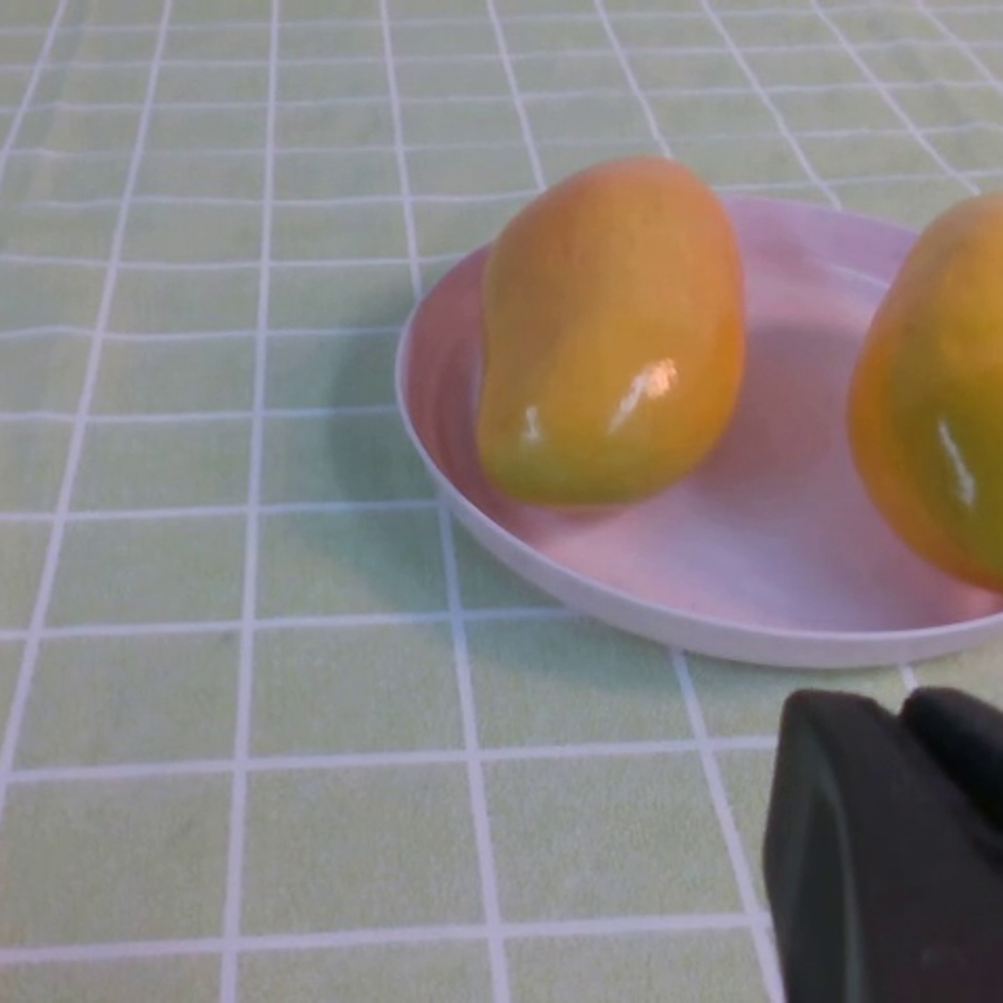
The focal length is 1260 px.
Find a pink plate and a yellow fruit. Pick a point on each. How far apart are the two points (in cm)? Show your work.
Pink plate: at (763, 563), depth ≈ 29.7 cm
Yellow fruit: at (615, 335), depth ≈ 27.7 cm
Offset in the image plane ≈ 6.3 cm
Depth offset = 29.7 - 27.7 = 2.0 cm
Straight-line distance = sqrt(offset in the image plane^2 + depth offset^2) = sqrt(6.3^2 + 2.0^2) = 6.6 cm
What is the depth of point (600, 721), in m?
0.265
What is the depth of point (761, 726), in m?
0.264
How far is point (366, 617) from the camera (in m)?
0.289
